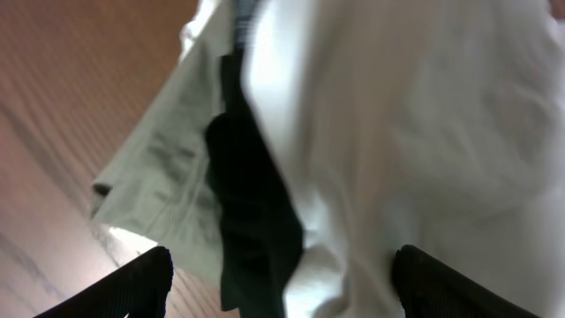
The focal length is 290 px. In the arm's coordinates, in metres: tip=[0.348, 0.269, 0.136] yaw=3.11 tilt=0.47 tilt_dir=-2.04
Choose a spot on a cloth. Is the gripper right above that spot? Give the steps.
Cloth: at (259, 225)
Spot straight below the gripper: (265, 229)
Offset right in the picture ≈ -0.003 m
Offset up in the picture ≈ 0.001 m
Picture right, in the arm's axes = (cos(yaw), sin(yaw)) = (cos(3.11), sin(3.11)) = (-1.000, 0.032)
Picture up, in the arm's axes = (-sin(yaw), cos(yaw)) = (-0.032, -1.000)
Move = offset right × picture right + offset up × picture up = -0.003 × (-1.000, 0.032) + 0.001 × (-0.032, -1.000) = (0.003, -0.001) m
Target = tip + move = (0.348, 0.269) + (0.003, -0.001) = (0.351, 0.268) m
Length of the move = √(0.003² + (-0.001)²) = 0.003 m
Lined up (within 0.02 m)? 0.003 < 0.02, so yes
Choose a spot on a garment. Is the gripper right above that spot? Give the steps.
Garment: at (155, 202)
Spot straight below the gripper: (265, 229)
Offset right in the picture ≈ -0.057 m
Offset up in the picture ≈ 0.006 m
Picture right, in the arm's axes = (cos(yaw), sin(yaw)) = (cos(3.11), sin(3.11)) = (-1.000, 0.032)
Picture up, in the arm's axes = (-sin(yaw), cos(yaw)) = (-0.032, -1.000)
Move = offset right × picture right + offset up × picture up = -0.057 × (-1.000, 0.032) + 0.006 × (-0.032, -1.000) = (0.057, -0.008) m
Target = tip + move = (0.348, 0.269) + (0.057, -0.008) = (0.405, 0.261) m
Length of the move = √(0.057² + (-0.008)²) = 0.058 m
Lined up (within 0.02 m)? 0.058 ≥ 0.02, so no
